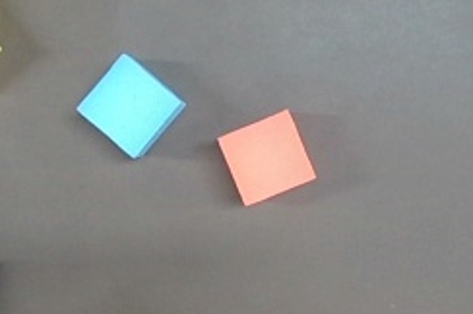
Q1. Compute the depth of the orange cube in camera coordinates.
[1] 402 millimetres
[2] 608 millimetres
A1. [2] 608 millimetres

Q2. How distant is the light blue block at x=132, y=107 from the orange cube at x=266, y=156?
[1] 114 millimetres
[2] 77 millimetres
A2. [1] 114 millimetres

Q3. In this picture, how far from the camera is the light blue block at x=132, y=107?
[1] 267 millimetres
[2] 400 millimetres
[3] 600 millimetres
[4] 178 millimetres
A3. [3] 600 millimetres

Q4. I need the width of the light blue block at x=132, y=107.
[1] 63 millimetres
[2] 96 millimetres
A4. [1] 63 millimetres

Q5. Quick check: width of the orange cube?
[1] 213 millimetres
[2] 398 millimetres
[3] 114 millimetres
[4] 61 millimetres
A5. [4] 61 millimetres

